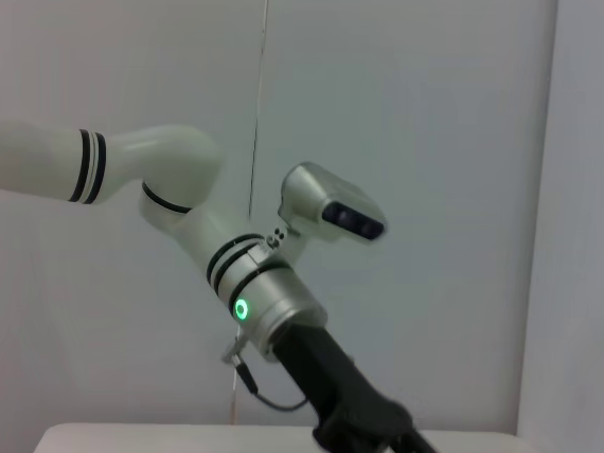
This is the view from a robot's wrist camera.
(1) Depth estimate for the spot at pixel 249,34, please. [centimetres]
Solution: about 78.2 centimetres
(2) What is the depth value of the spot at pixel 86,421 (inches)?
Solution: about 30.9 inches
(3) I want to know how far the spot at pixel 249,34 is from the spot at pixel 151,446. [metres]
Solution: about 0.496 metres
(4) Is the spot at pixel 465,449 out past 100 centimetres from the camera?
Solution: no
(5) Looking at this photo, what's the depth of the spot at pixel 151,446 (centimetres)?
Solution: about 72.6 centimetres
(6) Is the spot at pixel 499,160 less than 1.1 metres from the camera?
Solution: yes
